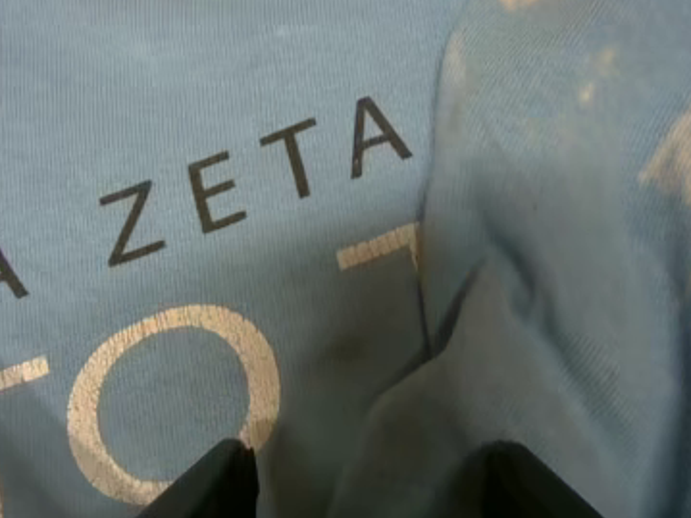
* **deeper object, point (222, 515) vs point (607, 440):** Point (607, 440).
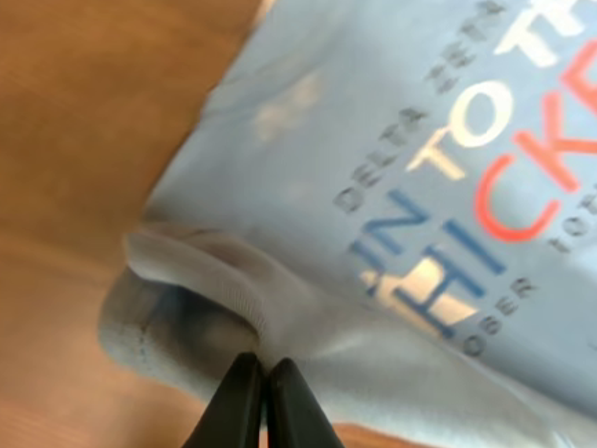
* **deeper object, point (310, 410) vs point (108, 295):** Point (108, 295).
